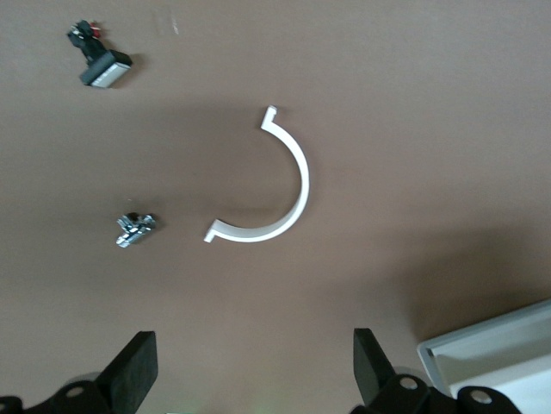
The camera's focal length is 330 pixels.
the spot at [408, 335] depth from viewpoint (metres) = 0.511
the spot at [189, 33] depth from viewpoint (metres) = 0.365
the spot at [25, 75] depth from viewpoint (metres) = 0.393
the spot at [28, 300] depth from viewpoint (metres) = 0.530
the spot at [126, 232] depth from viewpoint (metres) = 0.451
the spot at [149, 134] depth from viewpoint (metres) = 0.413
